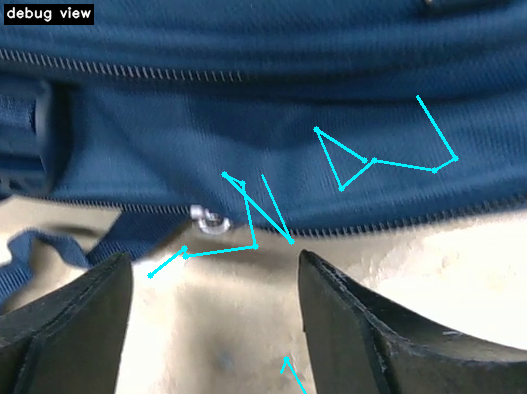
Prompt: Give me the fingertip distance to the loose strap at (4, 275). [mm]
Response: 102

